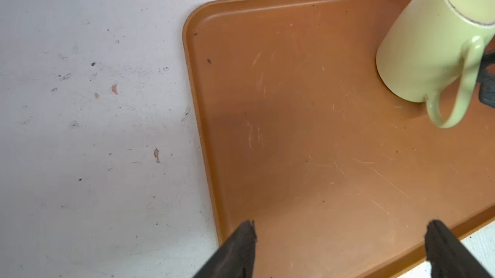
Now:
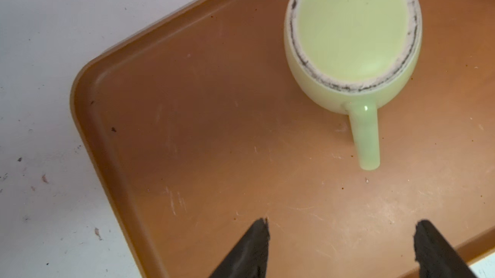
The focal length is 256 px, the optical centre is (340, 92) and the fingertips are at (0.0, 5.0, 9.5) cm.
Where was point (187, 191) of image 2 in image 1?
[267, 129]
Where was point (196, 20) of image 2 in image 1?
[301, 3]
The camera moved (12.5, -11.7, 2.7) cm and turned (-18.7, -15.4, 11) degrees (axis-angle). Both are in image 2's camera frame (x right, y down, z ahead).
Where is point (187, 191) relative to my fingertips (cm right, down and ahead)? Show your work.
Same point in image 1: (267, 129)
Lens distortion: small
Without the rotation = (267, 129) rotated by (18.7, 15.4, -11) degrees = (338, 51)
Shift in x = 338 − 187 = 151 px
Pixels from centre = 338 − 340 = -2 px
Depth = (focal length × move right − pixels from centre × move ahead) / shift = (256 × 12.5 − (-2) × 2.7) / 151 = (3200 − (-5.4)) / 151 = 3205.4 / 151 = 21.2 cm
Right of the camera ≈ -12.6 cm
Down from the camera ≈ 7.8 cm
From the fingertips = (right, down, depth) − fingertips = (-12.6, 7.8, 21.2) − (0.0, 5.0, 9.5) = (-12.6, 2.8, 11.7) cm
Between the fingers? no
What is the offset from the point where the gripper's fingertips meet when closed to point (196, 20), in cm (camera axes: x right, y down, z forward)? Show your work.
Same point in image 1: (301, 3)
Lens distortion: small
Without the rotation = (301, 3) rotated by (18.7, 15.4, -11) degrees = (341, -100)
Shift in x = 341 − 196 = 145 px
Pixels from centre = 341 − 340 = 1 px
Depth = (focal length × move right − pixels from centre × move ahead) / shift = (256 × 12.5 − 1 × 2.7) / 145 = (3200 − 2.7) / 145 = 3197.3 / 145 = 22.1 cm
Right of the camera ≈ -12.5 cm
Down from the camera ≈ -5.8 cm
From the fingertips = (right, down, depth) − fingertips = (-12.5, -5.8, 22.1) − (0.0, 5.0, 9.5) = (-12.5, -10.8, 12.6) cm
Between the fingers? no
